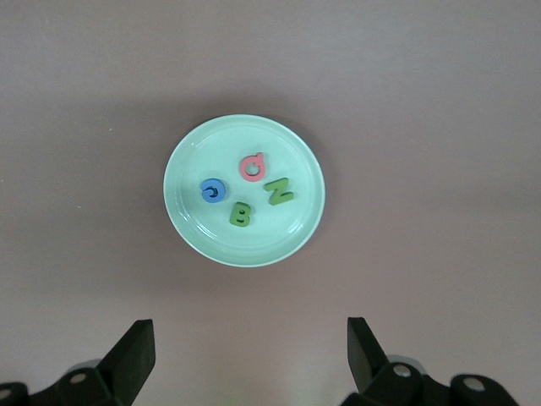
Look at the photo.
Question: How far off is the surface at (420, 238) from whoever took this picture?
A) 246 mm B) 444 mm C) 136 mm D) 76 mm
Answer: B) 444 mm

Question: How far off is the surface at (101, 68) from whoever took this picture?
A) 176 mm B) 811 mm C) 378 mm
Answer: C) 378 mm

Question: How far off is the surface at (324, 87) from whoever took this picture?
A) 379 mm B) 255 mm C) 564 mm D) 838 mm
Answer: A) 379 mm

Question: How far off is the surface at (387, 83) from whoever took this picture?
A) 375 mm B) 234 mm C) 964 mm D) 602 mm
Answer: A) 375 mm

